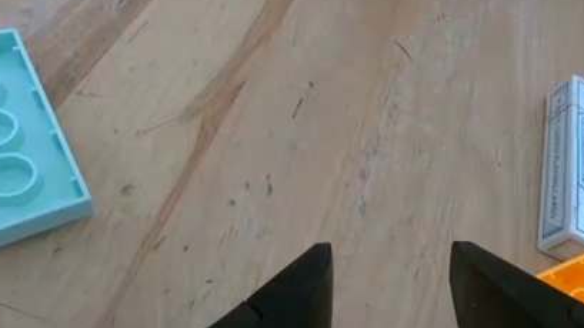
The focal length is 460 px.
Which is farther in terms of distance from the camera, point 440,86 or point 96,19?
point 440,86

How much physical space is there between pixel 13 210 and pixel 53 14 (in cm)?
8.2

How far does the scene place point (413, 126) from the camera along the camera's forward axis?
0.628 feet

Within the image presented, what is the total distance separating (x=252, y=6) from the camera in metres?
0.203

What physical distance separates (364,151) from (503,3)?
0.150 metres

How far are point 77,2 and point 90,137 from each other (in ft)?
0.196

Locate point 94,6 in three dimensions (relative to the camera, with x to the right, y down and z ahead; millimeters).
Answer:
(-72, -58, 182)

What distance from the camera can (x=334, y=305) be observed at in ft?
0.475

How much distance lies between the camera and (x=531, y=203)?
186 mm

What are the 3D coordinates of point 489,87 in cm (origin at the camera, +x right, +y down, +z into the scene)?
(9.6, -3.7, 21.7)

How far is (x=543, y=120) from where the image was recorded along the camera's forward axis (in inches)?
8.47

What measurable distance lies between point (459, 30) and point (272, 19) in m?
0.099

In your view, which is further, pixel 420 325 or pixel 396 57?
pixel 396 57

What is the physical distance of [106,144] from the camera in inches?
6.11

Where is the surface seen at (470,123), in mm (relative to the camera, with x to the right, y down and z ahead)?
(81, -18, 201)

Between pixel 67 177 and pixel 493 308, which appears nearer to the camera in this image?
pixel 493 308

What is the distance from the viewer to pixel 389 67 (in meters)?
0.206

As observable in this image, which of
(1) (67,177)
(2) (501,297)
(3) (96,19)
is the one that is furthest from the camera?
(3) (96,19)

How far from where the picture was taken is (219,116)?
0.171 meters

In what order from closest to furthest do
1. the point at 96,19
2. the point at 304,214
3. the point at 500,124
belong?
the point at 304,214 < the point at 96,19 < the point at 500,124

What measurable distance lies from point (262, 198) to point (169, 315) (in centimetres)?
4.7

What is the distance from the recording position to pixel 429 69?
0.212 metres

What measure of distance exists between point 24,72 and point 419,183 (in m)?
0.137
